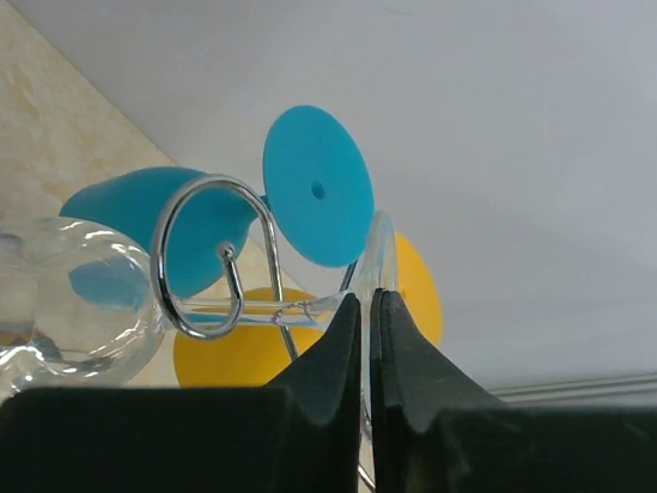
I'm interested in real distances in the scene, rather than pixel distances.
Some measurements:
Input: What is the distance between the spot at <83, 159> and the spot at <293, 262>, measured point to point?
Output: Around 35.4 cm
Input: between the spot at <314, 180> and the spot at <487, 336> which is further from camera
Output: The spot at <487, 336>
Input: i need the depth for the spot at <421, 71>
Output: Around 50.9 cm
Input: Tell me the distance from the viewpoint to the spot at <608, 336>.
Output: Around 90.9 cm
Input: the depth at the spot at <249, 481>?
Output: Around 3.2 cm
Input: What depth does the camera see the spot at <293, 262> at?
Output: Around 81.3 cm
